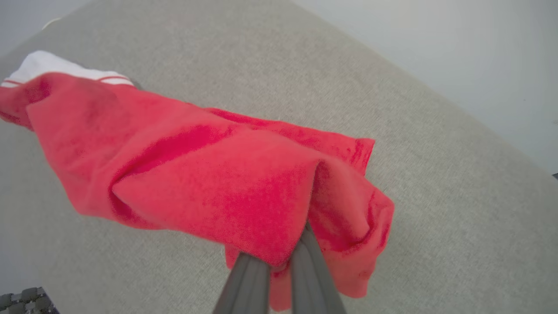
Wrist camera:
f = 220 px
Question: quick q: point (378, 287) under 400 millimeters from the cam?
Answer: Yes.

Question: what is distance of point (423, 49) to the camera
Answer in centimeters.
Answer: 41.4 centimeters.

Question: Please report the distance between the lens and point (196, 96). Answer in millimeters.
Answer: 260 millimeters.

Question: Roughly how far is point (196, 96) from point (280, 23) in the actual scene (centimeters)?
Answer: 17.8 centimeters.

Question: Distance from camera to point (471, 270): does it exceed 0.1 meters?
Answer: Yes.

